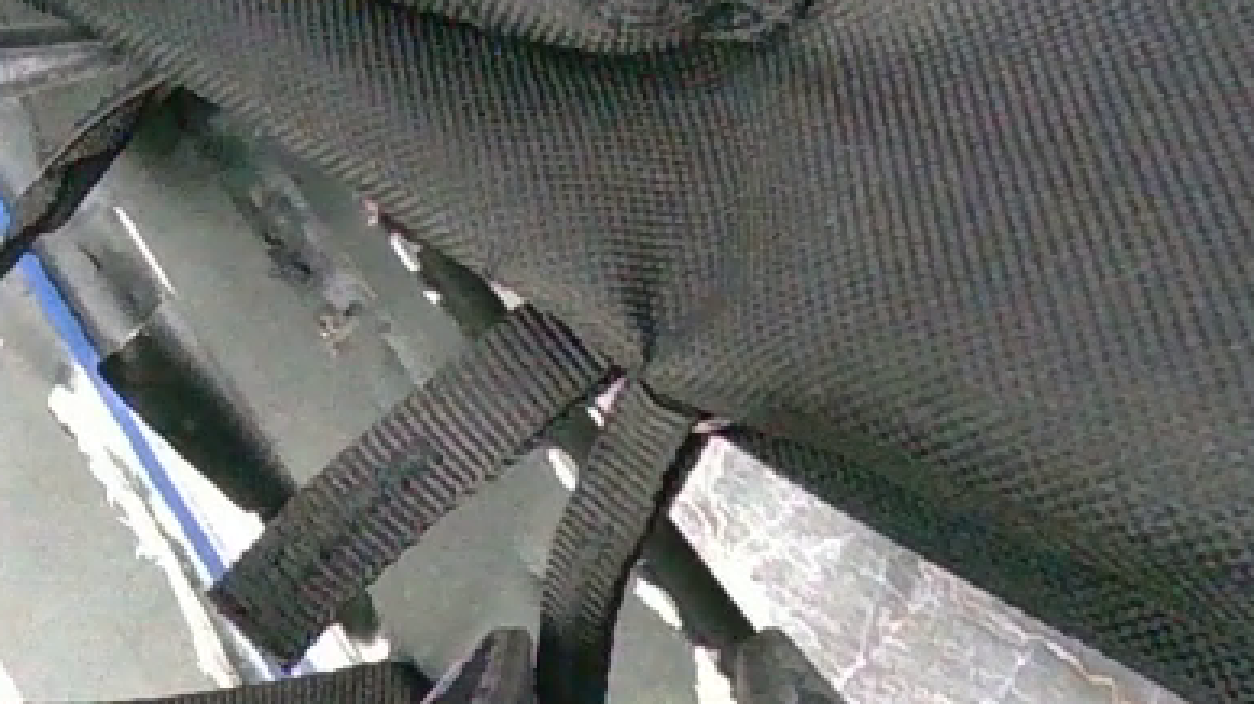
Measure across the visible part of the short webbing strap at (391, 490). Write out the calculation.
Physical span ≈ 5.1 cm
Edges: (236, 627), (569, 336)
Span in the image = sqrt((569 - 236)^2 + (627 - 336)^2) = 442 px
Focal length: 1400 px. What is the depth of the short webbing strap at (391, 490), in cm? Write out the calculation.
Depth = focal length * physical span / span in the image = 1400 * 5.1 / 442 = 16.2 cm
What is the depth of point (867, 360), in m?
0.140
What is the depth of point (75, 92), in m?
0.225
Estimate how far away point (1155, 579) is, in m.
0.133
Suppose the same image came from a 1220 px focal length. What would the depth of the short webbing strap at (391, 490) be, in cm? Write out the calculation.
Depth = focal length * physical span / span in the image = 1220 * 5.1 / 442 = 14.1 cm
